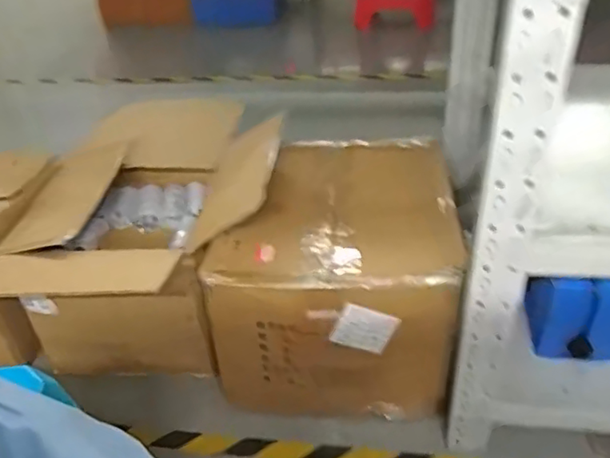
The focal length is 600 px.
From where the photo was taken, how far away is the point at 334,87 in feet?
8.611

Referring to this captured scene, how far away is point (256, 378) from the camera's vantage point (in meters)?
1.218

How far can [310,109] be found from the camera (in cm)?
244.1

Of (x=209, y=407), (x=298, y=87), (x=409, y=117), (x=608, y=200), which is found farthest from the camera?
(x=298, y=87)

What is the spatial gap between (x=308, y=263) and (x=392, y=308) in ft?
0.598

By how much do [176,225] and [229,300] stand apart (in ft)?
1.351

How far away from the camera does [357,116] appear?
2348mm

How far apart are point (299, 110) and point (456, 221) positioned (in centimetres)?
131.9

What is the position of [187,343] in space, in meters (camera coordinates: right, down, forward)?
(-0.268, 0.261, 1.345)

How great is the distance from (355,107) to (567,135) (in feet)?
4.721

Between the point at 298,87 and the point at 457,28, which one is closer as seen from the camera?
the point at 457,28

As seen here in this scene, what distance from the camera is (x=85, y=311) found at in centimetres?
128.2

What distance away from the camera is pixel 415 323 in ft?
3.548

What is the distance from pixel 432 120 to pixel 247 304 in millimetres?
1427

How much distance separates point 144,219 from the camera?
1434 millimetres

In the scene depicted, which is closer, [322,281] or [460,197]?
[322,281]

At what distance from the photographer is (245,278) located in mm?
1083

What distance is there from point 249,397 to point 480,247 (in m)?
0.626

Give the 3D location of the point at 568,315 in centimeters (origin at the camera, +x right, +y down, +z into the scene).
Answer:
(49.7, 16.3, 114.9)

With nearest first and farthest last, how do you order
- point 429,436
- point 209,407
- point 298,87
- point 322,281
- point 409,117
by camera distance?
point 322,281 → point 429,436 → point 209,407 → point 409,117 → point 298,87

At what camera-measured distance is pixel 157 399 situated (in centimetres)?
134.3

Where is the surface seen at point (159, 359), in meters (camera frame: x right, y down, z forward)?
(-0.334, 0.298, 1.354)

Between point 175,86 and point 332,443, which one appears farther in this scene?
point 175,86
